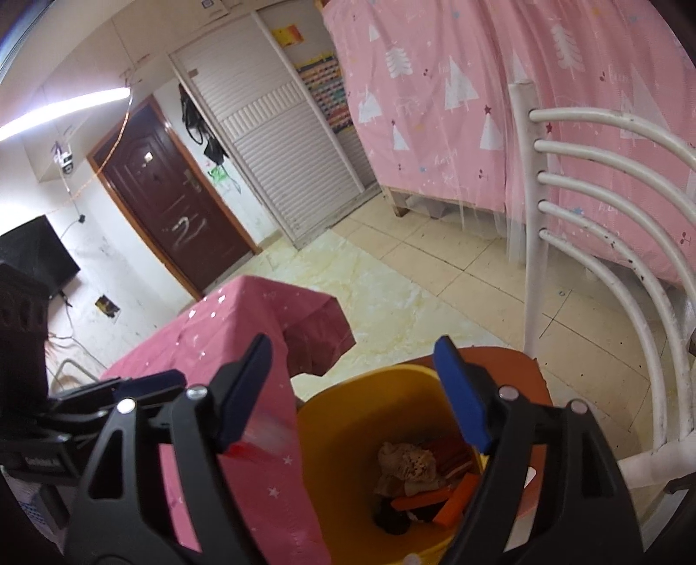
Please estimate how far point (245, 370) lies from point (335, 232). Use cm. ~203.0 cm
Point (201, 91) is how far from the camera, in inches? That's 53.5 in.
